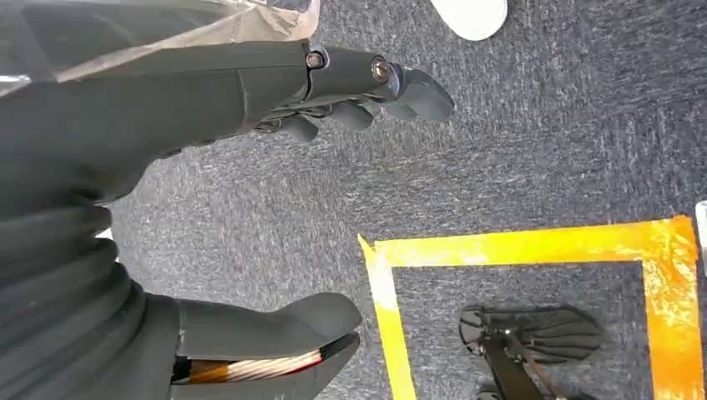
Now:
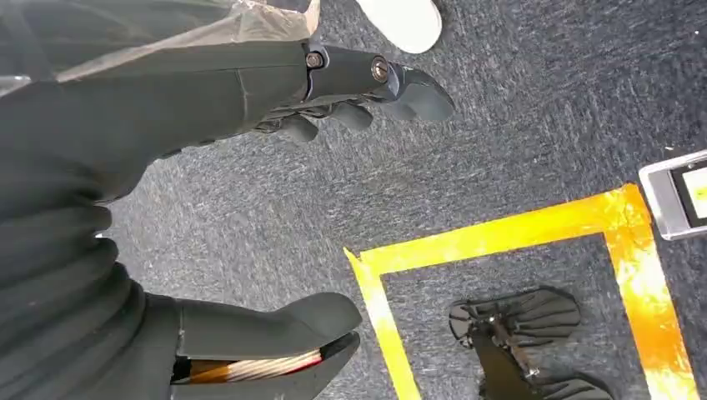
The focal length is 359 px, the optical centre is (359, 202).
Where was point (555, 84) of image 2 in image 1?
[622, 97]
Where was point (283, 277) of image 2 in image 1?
[287, 254]
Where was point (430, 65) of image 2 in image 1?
[485, 55]
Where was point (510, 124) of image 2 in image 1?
[563, 133]
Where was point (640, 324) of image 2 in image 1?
[661, 359]
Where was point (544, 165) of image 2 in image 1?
[592, 182]
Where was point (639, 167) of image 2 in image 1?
[697, 200]
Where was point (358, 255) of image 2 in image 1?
[372, 244]
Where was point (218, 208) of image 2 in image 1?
[226, 173]
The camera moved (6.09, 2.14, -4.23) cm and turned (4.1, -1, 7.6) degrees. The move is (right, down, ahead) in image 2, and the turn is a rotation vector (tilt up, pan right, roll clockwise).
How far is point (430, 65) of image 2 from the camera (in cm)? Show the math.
Match in image 1: (485, 55)
Lens distortion: small
With the camera's turn undone = (485, 55) rotated by (-4.1, 1, -7.6) degrees = (470, 68)
Parallax in x = 470 - 430 = 40 px
Pixels from centre = 470 - 359 = 111 px
Depth = (focal length * move right - pixels from centre * move ahead) / parallax = (359 * 6.09 - 111 * (-4.23)) / 40 = (2186.31 - (-469.53)) / 40 = 2655.84 / 40 = 66.4 cm
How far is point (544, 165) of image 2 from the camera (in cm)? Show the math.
Match in image 1: (592, 182)
Lens distortion: small
With the camera's turn undone = (592, 182) rotated by (-4.1, 1, -7.6) degrees = (597, 176)
Parallax in x = 597 - 544 = 53 px
Pixels from centre = 597 - 359 = 238 px
Depth = (focal length * move right - pixels from centre * move ahead) / parallax = (359 * 6.09 - 238 * (-4.23)) / 53 = (2186.31 - (-1006.74)) / 53 = 3193.05 / 53 = 60.2 cm
